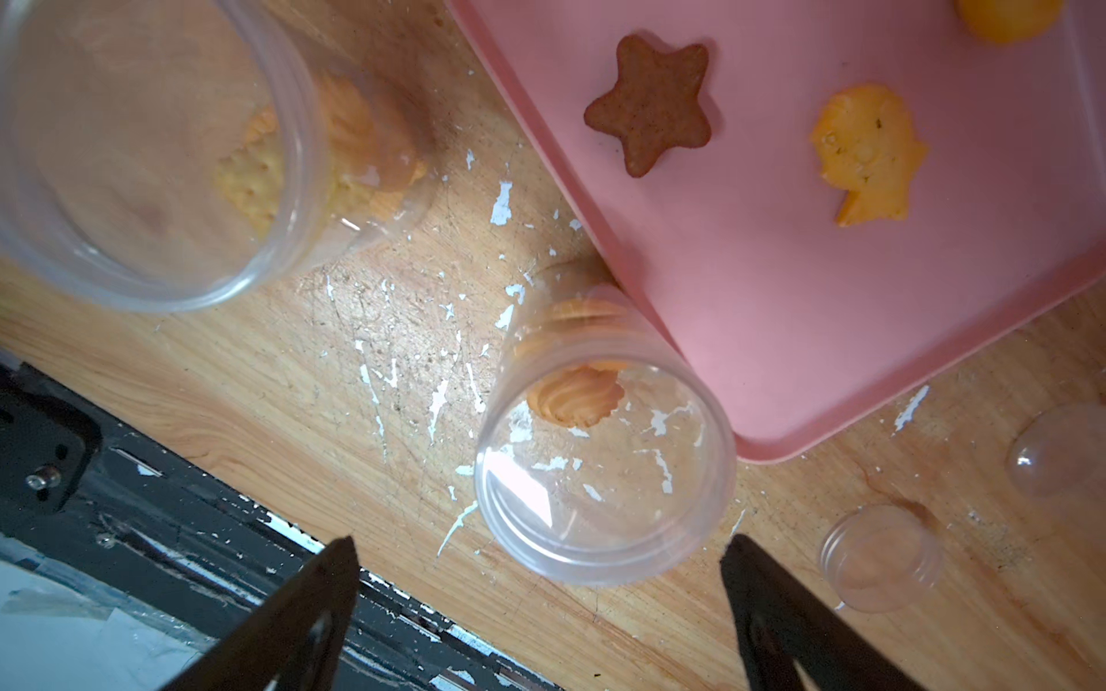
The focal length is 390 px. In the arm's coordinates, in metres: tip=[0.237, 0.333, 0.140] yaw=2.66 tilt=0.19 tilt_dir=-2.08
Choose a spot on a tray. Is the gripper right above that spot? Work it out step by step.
Tray: pixel (812, 315)
Spot straight below the gripper: (542, 369)
Gap right in the picture ≈ 0.143 m
Gap up in the picture ≈ 0.029 m
Picture right, in the arm's axes = (cos(yaw), sin(yaw)) = (cos(2.66), sin(2.66)) = (-0.886, 0.463)
Picture up, in the arm's axes = (-sin(yaw), cos(yaw)) = (-0.463, -0.886)
Move = gap right · picture right + gap up · picture up = 0.143 · (-0.886, 0.463) + 0.029 · (-0.463, -0.886) = (-0.140, 0.041) m
New position = tip + move = (0.237, 0.333) + (-0.140, 0.041) = (0.097, 0.374) m
Distance to move = √((-0.140)² + 0.041²) = 0.146 m
Lined up (within 0.02 m)? 0.146 ≥ 0.02, so no
